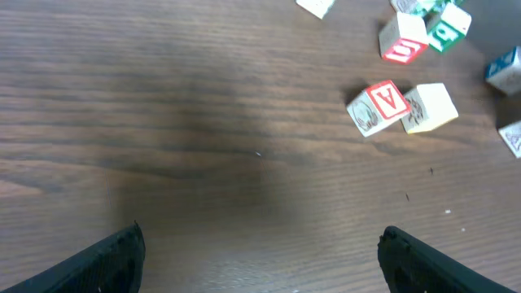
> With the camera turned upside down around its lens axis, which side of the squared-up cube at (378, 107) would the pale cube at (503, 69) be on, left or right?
left
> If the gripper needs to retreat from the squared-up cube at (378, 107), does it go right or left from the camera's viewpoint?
left
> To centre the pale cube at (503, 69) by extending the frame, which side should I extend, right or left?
right
